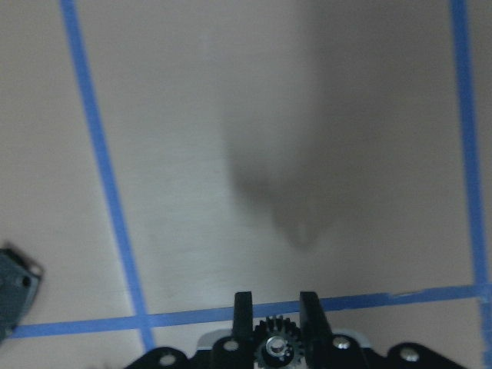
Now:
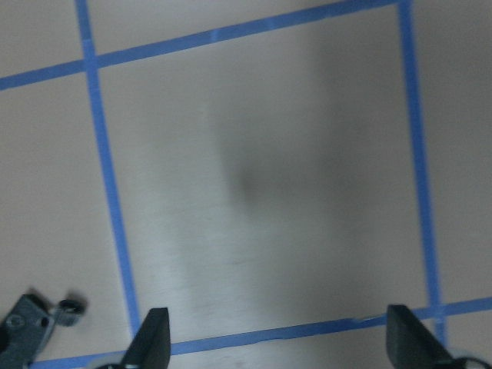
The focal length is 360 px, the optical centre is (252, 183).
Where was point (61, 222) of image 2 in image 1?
[164, 168]
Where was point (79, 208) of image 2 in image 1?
[188, 150]
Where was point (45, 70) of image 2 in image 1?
out of view
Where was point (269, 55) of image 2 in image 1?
out of view
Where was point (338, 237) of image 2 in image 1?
out of view
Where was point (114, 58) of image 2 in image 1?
out of view
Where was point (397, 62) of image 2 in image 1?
out of view
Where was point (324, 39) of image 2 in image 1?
out of view
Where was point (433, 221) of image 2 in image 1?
out of view
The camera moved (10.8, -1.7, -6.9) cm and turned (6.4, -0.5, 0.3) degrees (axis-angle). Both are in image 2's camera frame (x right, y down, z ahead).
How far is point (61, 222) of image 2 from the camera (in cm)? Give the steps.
Match in image 1: (164, 168)
Lens distortion: small
Corrected for the turn = (164, 168) rotated by (-6.4, 0.5, -0.3) degrees = (167, 209)
Shift in x = 167 - 61 = 106 px
Pixels from centre = 167 - 252 = -85 px
Depth = (focal length * move right - pixels from centre * move ahead) / shift = (360 * 10.8 - (-85) * (-6.9)) / 106 = (3888 - 586.5) / 106 = 3301.5 / 106 = 31.1 cm
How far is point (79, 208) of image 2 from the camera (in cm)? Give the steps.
Match in image 1: (188, 150)
Lens distortion: small
Corrected for the turn = (188, 150) rotated by (-6.4, 0.5, -0.3) degrees = (191, 191)
Shift in x = 191 - 79 = 112 px
Pixels from centre = 191 - 252 = -61 px
Depth = (focal length * move right - pixels from centre * move ahead) / shift = (360 * 10.8 - (-61) * (-6.9)) / 112 = (3888 - 420.9) / 112 = 3467.1 / 112 = 31.0 cm
